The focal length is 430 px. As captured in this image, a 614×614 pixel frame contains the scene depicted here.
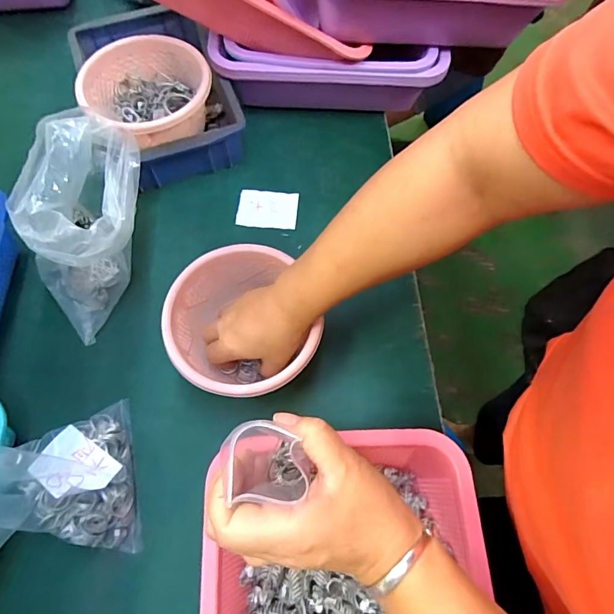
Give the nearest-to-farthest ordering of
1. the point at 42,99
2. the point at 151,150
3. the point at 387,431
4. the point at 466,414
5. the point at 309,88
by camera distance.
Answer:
the point at 387,431, the point at 151,150, the point at 309,88, the point at 42,99, the point at 466,414

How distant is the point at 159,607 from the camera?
402mm

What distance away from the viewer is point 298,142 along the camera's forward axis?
0.592m

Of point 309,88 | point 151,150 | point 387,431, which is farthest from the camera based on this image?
point 309,88

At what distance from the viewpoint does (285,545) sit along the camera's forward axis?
8.62 inches

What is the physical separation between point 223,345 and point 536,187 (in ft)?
0.951

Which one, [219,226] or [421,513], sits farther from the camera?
[219,226]

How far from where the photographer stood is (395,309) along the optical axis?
0.500 metres

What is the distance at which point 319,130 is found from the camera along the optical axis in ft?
1.980

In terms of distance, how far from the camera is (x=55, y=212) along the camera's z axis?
1.308ft

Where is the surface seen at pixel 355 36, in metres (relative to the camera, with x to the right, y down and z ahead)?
(0.057, -0.316, 0.497)

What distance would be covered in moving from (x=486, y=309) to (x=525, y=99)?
1126 mm

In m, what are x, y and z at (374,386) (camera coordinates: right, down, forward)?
(0.074, 0.088, 0.471)

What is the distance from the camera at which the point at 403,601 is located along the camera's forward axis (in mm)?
224

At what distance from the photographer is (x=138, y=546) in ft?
1.351

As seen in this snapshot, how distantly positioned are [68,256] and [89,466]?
197 millimetres

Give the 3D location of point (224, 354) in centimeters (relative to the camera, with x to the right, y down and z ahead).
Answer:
(-8.1, 4.7, 41.7)

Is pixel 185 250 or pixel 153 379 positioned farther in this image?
pixel 185 250

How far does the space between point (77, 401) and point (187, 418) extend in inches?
4.73

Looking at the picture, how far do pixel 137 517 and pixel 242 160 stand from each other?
44.1 cm

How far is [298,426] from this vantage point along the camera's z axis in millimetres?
248

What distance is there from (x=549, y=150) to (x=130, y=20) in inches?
24.54

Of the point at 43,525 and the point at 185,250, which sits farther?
the point at 185,250
